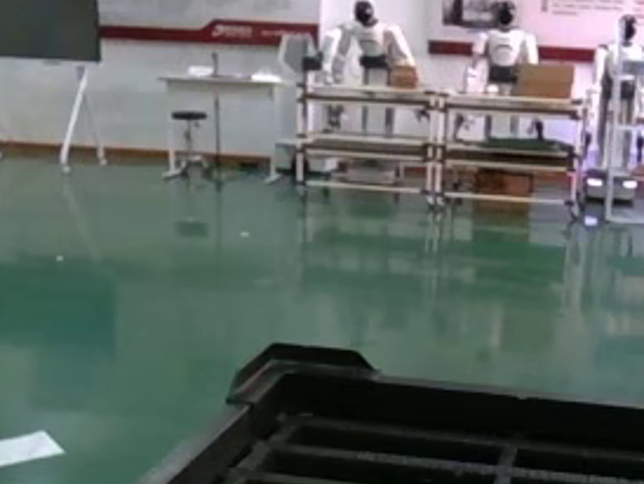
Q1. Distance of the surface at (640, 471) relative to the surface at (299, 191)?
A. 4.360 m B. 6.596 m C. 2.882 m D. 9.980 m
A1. B. 6.596 m

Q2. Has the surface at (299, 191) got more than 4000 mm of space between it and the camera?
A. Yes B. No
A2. A. Yes

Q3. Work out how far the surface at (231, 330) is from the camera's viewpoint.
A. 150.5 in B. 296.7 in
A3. A. 150.5 in

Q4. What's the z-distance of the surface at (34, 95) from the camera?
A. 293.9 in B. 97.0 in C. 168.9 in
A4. A. 293.9 in

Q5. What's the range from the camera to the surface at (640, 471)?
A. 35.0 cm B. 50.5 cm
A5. B. 50.5 cm

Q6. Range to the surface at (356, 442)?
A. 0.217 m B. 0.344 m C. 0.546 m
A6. C. 0.546 m

